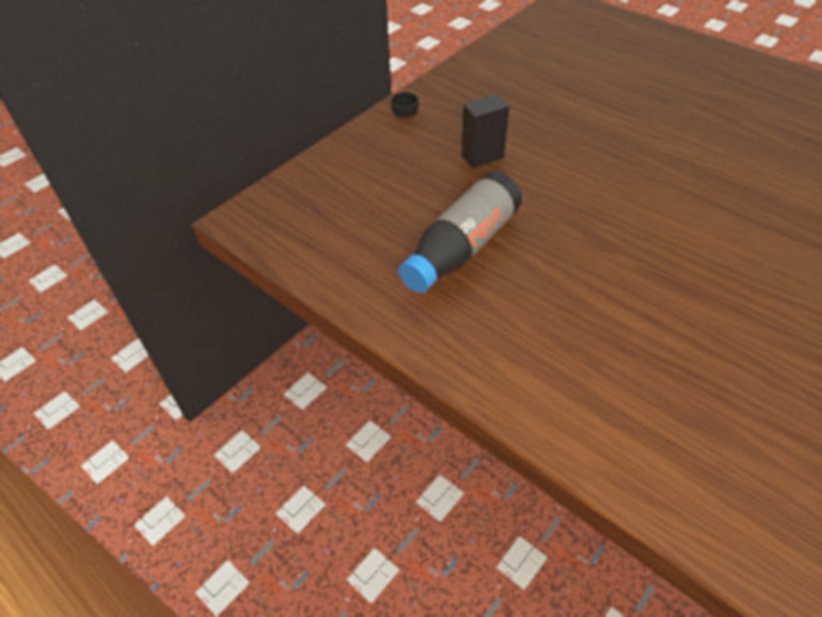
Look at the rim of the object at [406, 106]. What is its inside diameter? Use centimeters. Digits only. 2.9
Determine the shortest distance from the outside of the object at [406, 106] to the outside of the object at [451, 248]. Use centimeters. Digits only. 16.2
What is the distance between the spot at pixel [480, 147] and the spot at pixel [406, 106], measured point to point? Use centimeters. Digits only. 12.0
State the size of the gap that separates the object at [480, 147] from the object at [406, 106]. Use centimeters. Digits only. 9.1
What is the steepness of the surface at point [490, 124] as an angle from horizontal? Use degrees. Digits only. 90
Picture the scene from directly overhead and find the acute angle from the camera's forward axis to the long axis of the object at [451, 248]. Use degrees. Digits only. 39
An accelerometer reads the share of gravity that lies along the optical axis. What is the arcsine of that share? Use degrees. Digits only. 50
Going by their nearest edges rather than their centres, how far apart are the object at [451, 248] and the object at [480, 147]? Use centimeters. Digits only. 5.1
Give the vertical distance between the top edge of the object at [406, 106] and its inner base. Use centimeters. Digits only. 1.2
